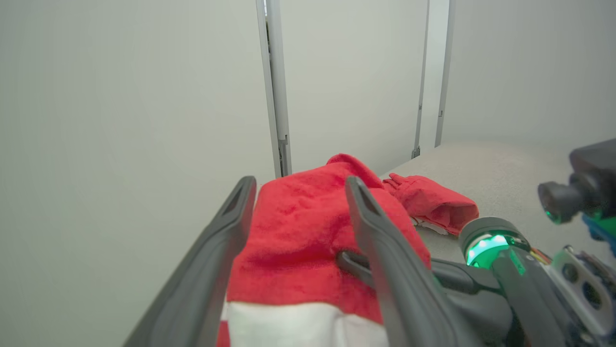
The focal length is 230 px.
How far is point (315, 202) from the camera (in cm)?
14.7
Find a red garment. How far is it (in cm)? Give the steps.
Pixel: (437, 205)
Endpoints: (421, 219), (437, 183)
Size in the image = sqrt((437 - 421)**2 + (219 - 183)**2) = 39 px
Actual size ~ 7.6 cm
Depth = focal length * actual size / size in the image = 230 * 7.6 / 39 = 44.8 cm
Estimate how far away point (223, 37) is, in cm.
57.7
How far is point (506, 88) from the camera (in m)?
0.996
